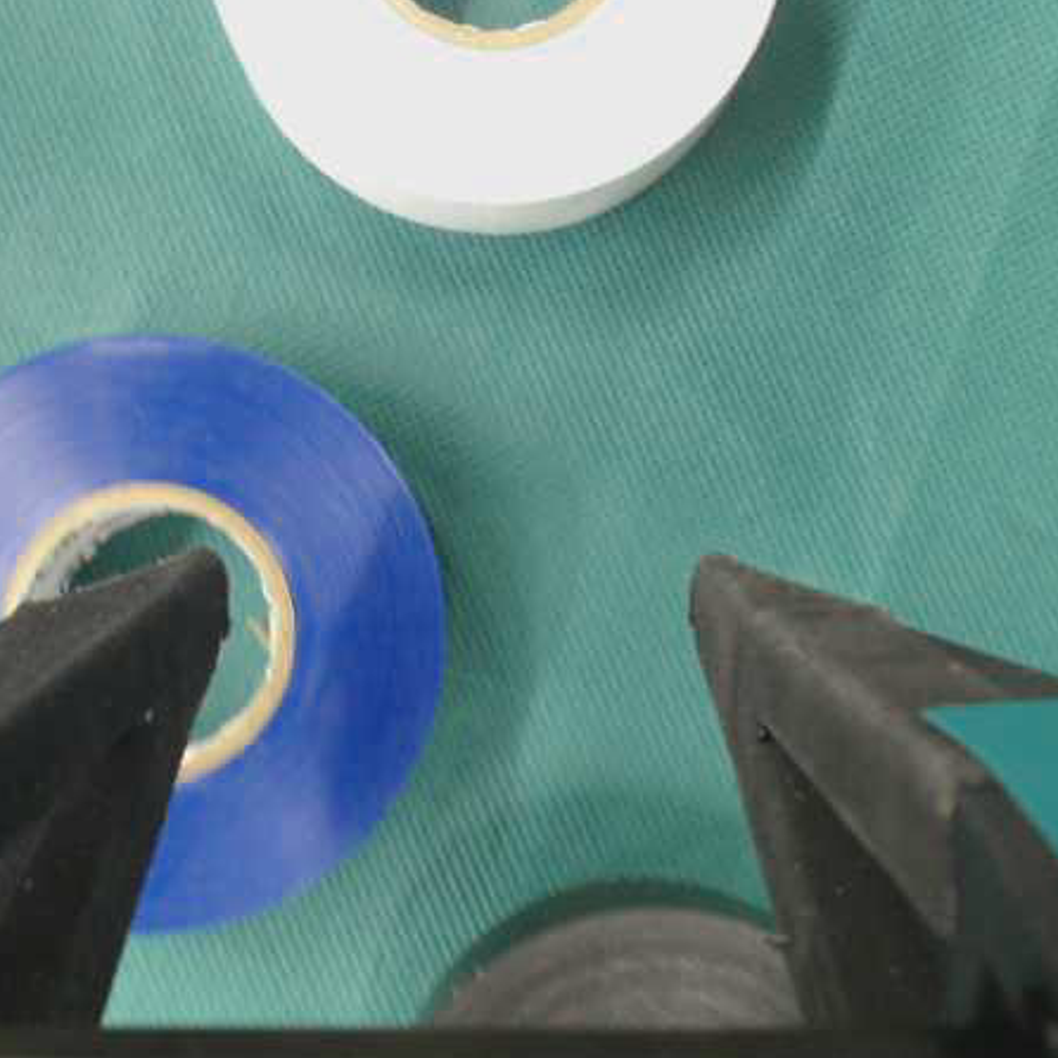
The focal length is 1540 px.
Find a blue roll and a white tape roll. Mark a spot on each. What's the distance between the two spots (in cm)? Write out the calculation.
Blue roll: pixel (91, 440), depth ≈ 19.4 cm
White tape roll: pixel (527, 126), depth ≈ 19.7 cm
Gap across the image ≈ 6.8 cm
Depth gap = 19.7 − 19.4 = 0.3 cm
Total distance = √(gap across the image² + depth gap²) = √(6.8² + 0.3²) = 6.8 cm
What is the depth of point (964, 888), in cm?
9.3
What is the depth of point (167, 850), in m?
0.19
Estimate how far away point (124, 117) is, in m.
0.21
